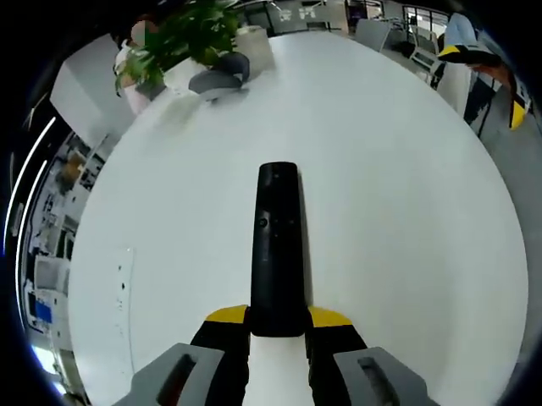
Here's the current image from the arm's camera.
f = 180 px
Input: Please report the distance between the lens and the white table located at column 406, row 211.
Output: 14.4 centimeters
Input: From where the camera stands, is the black remote located at column 278, row 245 or point column 165, row 280 closer?
Output: The black remote located at column 278, row 245
Input: What depth does the camera see point column 385, row 342 at?
Output: 10.3 centimeters
